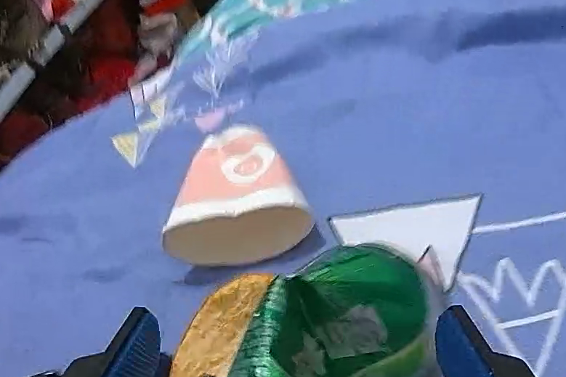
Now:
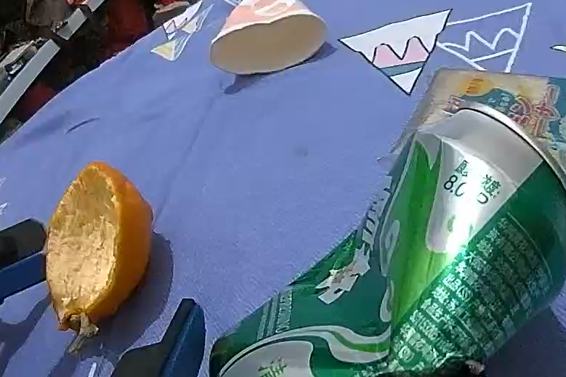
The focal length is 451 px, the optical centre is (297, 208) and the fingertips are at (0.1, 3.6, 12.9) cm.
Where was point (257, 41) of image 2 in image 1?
[220, 234]
